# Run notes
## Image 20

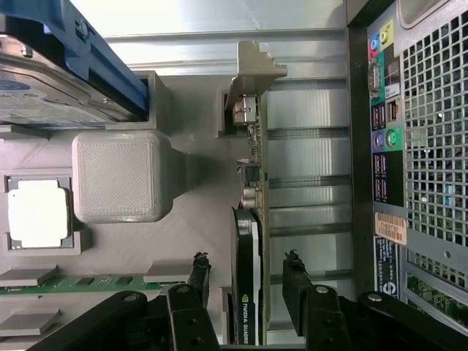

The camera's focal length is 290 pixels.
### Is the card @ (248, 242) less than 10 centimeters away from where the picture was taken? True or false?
False.

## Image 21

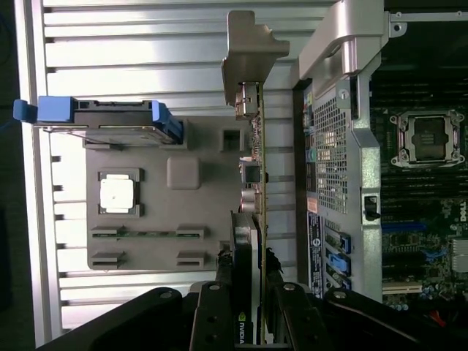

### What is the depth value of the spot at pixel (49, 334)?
~40.1 centimeters.

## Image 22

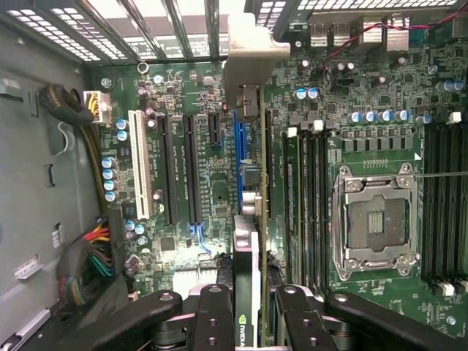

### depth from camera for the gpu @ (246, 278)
~13.0 centimeters.

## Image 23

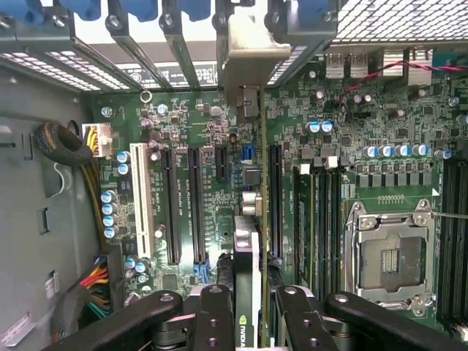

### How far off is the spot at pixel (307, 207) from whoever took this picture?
~20.4 centimeters.

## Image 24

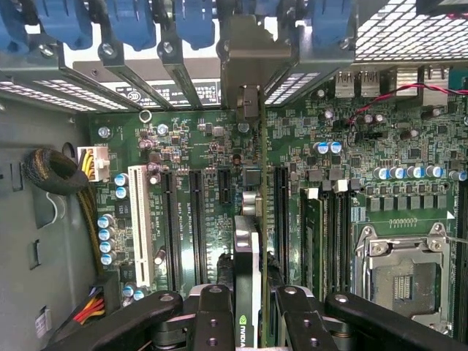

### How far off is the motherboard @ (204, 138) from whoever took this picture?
~20.9 centimeters.

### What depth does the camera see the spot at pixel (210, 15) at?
~8.7 centimeters.

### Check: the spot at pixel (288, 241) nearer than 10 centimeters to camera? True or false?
False.

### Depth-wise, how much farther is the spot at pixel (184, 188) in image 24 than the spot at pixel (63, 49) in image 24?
~11.5 centimeters.

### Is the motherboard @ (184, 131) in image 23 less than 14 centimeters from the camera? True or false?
False.

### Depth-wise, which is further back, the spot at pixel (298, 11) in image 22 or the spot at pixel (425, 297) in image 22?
The spot at pixel (425, 297) in image 22.

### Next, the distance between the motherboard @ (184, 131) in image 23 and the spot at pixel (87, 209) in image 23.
~9.3 centimeters.

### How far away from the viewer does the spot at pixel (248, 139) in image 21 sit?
~38.3 centimeters.

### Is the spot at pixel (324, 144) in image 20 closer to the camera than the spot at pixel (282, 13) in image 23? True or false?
False.

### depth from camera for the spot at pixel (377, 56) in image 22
~22.9 centimeters.

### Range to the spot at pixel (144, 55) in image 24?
~9.9 centimeters.

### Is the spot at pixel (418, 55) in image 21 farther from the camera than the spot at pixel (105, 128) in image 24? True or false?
True.

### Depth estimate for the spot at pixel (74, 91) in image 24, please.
~13.4 centimeters.

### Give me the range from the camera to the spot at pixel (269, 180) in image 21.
~40.7 centimeters.

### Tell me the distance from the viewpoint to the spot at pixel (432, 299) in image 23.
~24.2 centimeters.

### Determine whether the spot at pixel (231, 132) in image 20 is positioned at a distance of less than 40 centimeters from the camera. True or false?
True.

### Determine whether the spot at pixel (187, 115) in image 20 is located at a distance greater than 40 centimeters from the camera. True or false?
False.

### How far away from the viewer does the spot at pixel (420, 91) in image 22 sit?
~24.2 centimeters.

